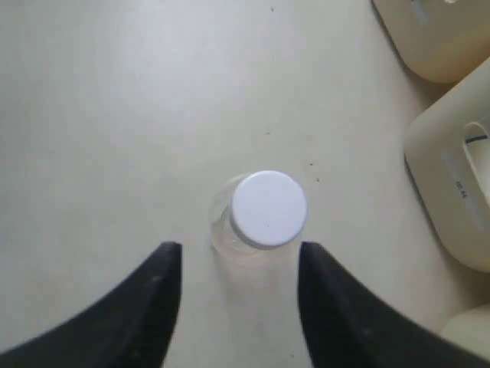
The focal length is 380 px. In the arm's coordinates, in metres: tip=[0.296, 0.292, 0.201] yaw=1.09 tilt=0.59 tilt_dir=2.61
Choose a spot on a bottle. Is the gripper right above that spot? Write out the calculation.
Bottle: pixel (264, 215)
Where the gripper would land: (230, 260)
Gap right in the picture ≈ 0.014 m
Gap up in the picture ≈ 0.023 m
Picture right, in the arm's axes = (cos(yaw), sin(yaw)) = (cos(1.09), sin(1.09)) = (0.462, 0.887)
Picture up, in the arm's axes = (-sin(yaw), cos(yaw)) = (-0.887, 0.462)
Move = gap right × picture right + gap up × picture up = 0.014 × (0.462, 0.887) + 0.023 × (-0.887, 0.462) = (-0.014, 0.023) m
Goal = tip + move = (0.296, 0.292) + (-0.014, 0.023) = (0.282, 0.315) m
Distance to move = √((-0.014)² + 0.023²) = 0.027 m
Lined up (within 0.02 m)? 0.027 ≥ 0.02, so no
